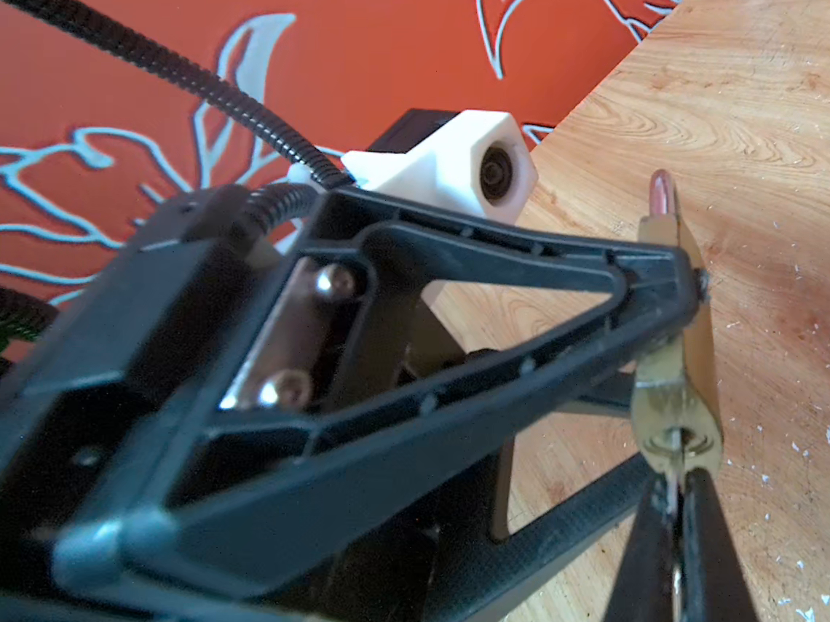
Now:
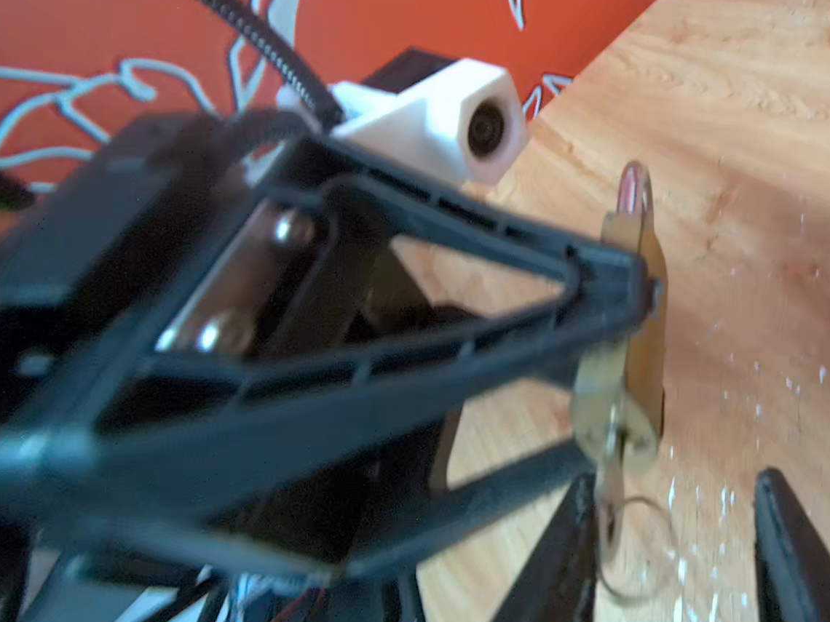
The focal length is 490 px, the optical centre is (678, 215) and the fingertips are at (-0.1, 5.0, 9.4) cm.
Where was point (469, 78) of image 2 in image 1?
[475, 124]
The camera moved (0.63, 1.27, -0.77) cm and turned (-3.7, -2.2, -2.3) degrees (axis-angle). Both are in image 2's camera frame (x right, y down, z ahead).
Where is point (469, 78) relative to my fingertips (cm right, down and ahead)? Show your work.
Same point in image 1: (475, 124)
Lens distortion: small, but non-square pixels can throw off triangulation
Depth: about 16.6 cm
Right of the camera: about -7.1 cm
Down from the camera: about -4.3 cm
Offset = (right, down, depth) - fingertips = (-7.1, -4.3, 16.6) - (-0.1, 5.0, 9.4) = (-7.0, -9.3, 7.2) cm
Between the fingers? no
